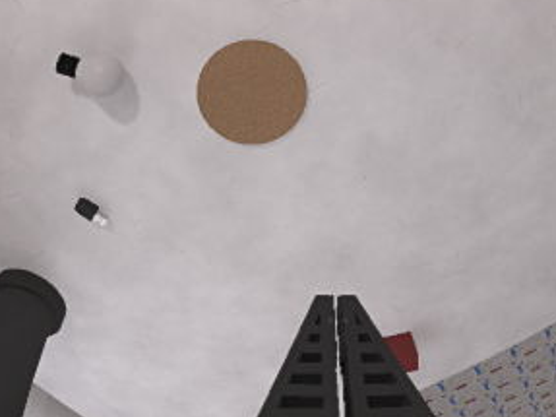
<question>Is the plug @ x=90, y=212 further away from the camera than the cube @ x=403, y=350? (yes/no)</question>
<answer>No.</answer>
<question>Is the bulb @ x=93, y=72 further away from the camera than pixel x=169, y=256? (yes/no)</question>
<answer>No.</answer>
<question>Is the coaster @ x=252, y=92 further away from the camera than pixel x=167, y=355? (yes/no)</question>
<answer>No.</answer>
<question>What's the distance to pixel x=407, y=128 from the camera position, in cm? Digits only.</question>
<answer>37.9</answer>
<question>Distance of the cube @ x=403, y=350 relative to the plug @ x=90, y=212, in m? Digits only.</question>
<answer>0.356</answer>
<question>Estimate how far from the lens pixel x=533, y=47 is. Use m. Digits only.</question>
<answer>0.338</answer>
